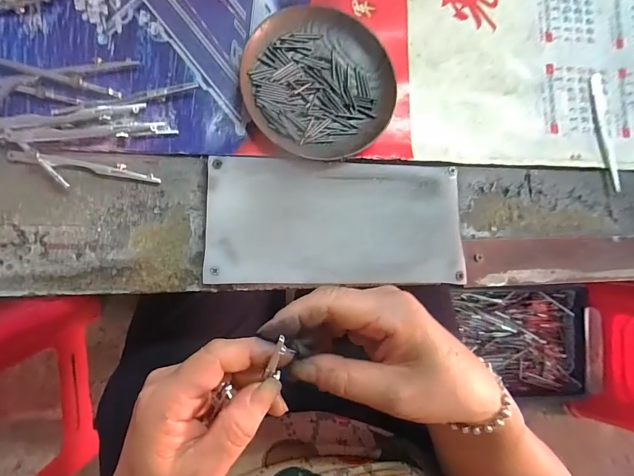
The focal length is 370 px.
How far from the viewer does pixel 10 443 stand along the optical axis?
29.77 inches

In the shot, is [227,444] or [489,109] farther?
[489,109]

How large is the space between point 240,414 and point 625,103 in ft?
1.39

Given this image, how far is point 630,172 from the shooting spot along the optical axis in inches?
14.44

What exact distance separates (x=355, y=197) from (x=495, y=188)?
126mm

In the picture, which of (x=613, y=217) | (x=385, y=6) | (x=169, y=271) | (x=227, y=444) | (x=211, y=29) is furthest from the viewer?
(x=613, y=217)

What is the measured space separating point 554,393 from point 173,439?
3.609ft

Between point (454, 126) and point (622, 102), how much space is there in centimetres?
17.0

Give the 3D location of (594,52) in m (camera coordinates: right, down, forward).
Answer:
(0.244, -0.165, 0.372)

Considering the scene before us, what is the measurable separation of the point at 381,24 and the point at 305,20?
0.07 metres

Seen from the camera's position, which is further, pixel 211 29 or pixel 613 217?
pixel 613 217

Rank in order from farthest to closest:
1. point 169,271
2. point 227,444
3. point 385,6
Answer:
point 385,6, point 169,271, point 227,444

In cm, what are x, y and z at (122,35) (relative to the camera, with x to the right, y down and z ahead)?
(-14.7, -15.1, 27.3)

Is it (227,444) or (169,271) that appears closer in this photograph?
(227,444)

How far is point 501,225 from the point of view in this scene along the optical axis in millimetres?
331

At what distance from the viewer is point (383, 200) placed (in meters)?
0.30

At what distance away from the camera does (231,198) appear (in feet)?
0.89

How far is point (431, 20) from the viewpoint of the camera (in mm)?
336

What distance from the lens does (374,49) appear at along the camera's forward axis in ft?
1.01

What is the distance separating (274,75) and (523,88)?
218 millimetres

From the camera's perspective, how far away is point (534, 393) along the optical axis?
1039 mm

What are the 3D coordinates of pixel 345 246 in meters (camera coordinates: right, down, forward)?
(0.020, 0.007, 0.288)

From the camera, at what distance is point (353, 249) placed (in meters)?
0.29
